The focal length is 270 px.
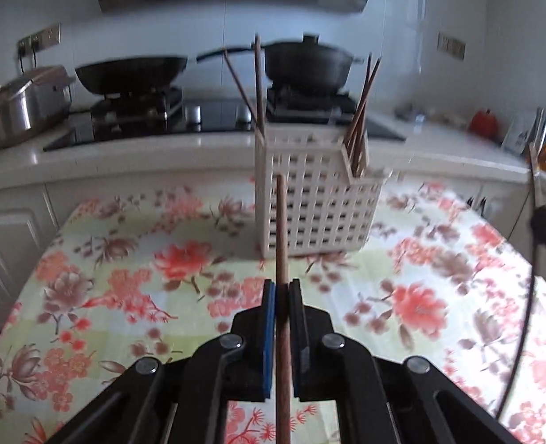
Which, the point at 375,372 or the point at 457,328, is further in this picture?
the point at 457,328

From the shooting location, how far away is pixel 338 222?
1.066 feet

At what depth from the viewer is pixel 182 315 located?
0.854 ft

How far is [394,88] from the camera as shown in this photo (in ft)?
3.143

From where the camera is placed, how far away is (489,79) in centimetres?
86.5

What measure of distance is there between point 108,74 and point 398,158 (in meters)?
0.637

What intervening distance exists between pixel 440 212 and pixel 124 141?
0.624 m

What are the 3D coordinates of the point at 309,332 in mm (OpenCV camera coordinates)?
(12, 37, 87)

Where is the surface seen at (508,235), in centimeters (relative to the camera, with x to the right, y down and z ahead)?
(85.0, 5.0, 71.8)

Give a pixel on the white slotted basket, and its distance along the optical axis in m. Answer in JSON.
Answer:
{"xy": [328, 204], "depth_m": 0.308}

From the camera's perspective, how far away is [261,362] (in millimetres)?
75

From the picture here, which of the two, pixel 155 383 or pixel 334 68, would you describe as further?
pixel 334 68

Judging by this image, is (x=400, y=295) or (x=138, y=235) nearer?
(x=400, y=295)

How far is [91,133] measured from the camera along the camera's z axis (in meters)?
0.495

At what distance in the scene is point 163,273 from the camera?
0.309 metres

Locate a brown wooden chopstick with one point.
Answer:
(282, 231)

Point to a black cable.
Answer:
[528, 307]

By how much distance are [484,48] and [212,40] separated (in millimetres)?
1270

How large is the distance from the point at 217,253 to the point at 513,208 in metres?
0.926

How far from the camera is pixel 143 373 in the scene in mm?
64
